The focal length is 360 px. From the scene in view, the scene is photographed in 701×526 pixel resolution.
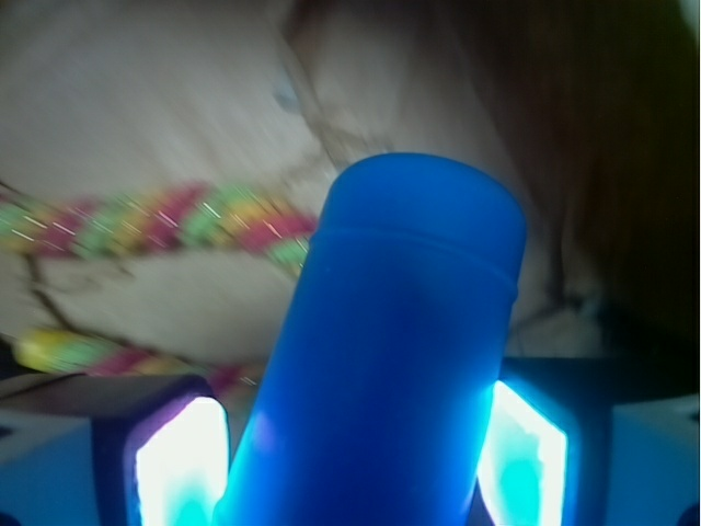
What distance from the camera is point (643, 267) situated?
0.114 m

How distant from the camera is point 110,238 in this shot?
0.111 m

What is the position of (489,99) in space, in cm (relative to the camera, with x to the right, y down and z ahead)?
(5.1, -5.5, 11.5)

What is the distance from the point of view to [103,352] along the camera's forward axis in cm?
11.1

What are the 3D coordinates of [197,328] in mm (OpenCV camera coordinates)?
(-46, 20, 122)

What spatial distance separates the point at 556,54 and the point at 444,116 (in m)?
0.040

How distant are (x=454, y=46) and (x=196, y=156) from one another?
0.291 feet

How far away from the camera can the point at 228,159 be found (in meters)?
0.115

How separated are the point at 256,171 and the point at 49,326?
0.086 metres

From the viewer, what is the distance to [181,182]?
0.113 m

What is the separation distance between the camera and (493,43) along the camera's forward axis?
0.356 ft

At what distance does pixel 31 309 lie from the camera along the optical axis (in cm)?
11.3

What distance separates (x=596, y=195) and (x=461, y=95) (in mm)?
56

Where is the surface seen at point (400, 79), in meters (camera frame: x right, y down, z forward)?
(0.021, -0.060, 0.113)

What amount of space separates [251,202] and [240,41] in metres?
0.050

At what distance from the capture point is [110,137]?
0.109 meters

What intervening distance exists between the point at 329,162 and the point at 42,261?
10.0cm

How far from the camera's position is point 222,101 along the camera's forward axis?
11.2cm
